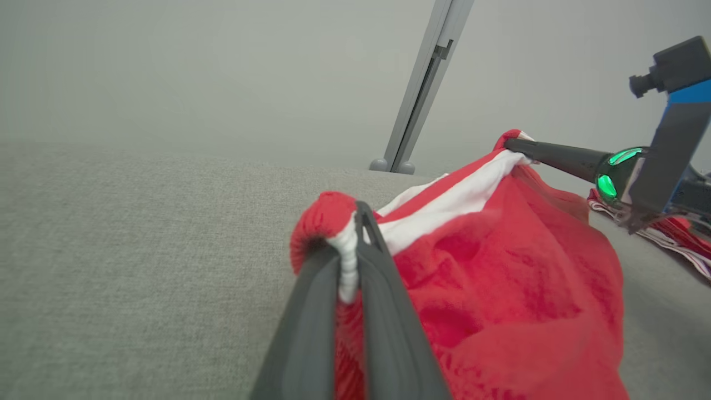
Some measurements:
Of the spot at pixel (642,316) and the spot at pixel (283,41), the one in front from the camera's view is the spot at pixel (642,316).
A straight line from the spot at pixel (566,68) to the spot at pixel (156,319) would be thirty-one inches long.
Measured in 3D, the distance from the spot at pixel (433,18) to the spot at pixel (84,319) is twenty-three inches.
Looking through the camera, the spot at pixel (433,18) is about nineteen inches away.
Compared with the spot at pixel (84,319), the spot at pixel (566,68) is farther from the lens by eighteen inches.
